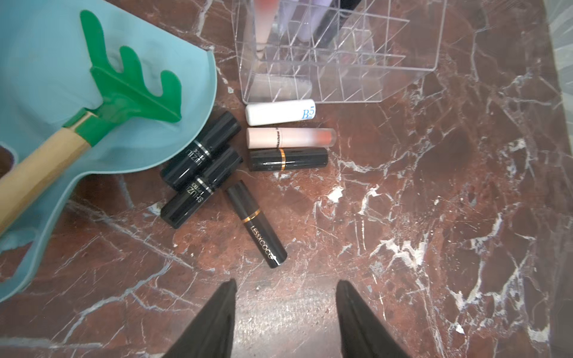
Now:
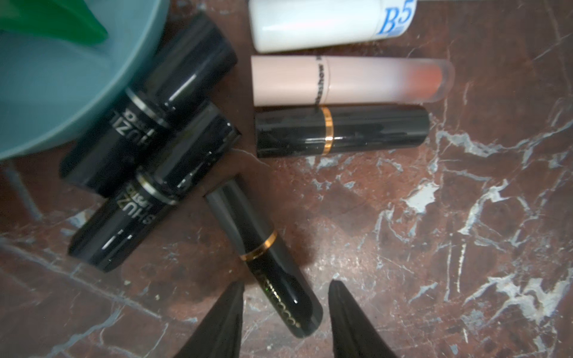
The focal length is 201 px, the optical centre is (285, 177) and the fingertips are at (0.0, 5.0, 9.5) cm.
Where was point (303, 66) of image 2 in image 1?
[270, 131]
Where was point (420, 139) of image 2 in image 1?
[327, 163]
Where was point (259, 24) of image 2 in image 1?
[250, 114]
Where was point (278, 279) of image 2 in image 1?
[263, 231]
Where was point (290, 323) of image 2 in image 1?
[270, 257]
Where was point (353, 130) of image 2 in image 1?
[295, 158]
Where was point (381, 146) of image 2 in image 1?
[309, 167]
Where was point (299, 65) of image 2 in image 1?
[268, 131]
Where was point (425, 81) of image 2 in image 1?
[324, 137]
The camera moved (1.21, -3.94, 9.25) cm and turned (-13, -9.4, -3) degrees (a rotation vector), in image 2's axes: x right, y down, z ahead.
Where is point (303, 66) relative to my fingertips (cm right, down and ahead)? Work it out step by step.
In image 1: (270, 131)
Lens distortion: small, but non-square pixels can throw off triangulation
Depth by eye ≈ 8.0 cm
Right of the camera ≈ 0.7 cm
Down from the camera ≈ -4.1 cm
Offset = (right, down, depth) − fingertips = (0.7, -4.1, 8.0) − (0.0, 5.0, 9.5) = (0.7, -9.1, -1.5) cm
Is that point where the fingertips would close? no
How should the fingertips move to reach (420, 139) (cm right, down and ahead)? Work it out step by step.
In image 1: (327, 163)
Lens distortion: small
With the camera's turn undone = (327, 163) rotated by (13, 9.4, 3) degrees = (368, 117)
Shift in x = 368 − 420 = -52 px
Pixels from centre = 368 − 285 = 83 px
Depth = (focal length × move right − pixels from centre × move ahead) / shift = (201 × 1.21 − 83 × 9.25) / (-52) = (243.21 − 767.75) / (-52) = -524.54 / (-52) = 10.1 cm
Right of the camera = (x − centre x) × depth / focal length = (420 − 285) × 10.1 / 201 = 6.8 cm
Down from the camera = (y − centre y) × depth / focal length = (139 − 177) × 10.1 / 201 = -1.9 cm
Offset = (right, down, depth) − fingertips = (6.8, -1.9, 10.1) − (0.0, 5.0, 9.5) = (6.8, -6.9, 0.6) cm
Is that point where the fingertips would close? no
